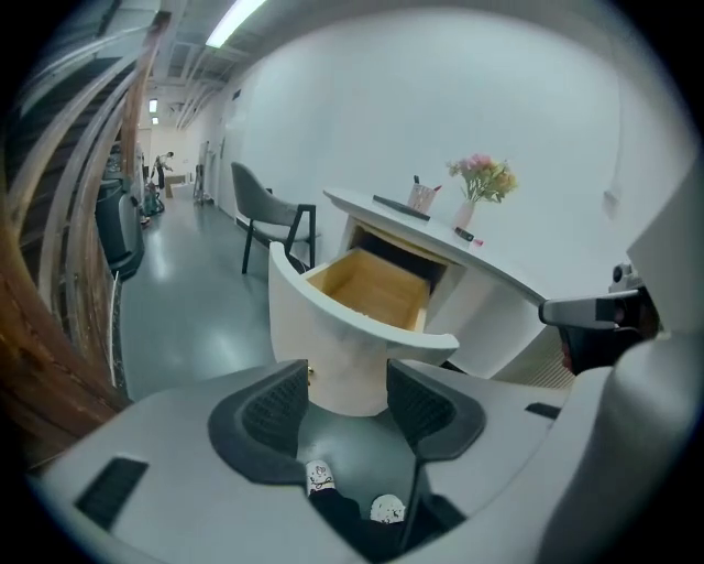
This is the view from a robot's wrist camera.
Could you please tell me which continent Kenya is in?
Africa
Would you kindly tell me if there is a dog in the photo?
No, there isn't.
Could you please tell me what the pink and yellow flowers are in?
The flowers are in a pink vase.
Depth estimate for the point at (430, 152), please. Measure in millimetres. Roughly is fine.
655 mm
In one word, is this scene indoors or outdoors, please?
Indoors
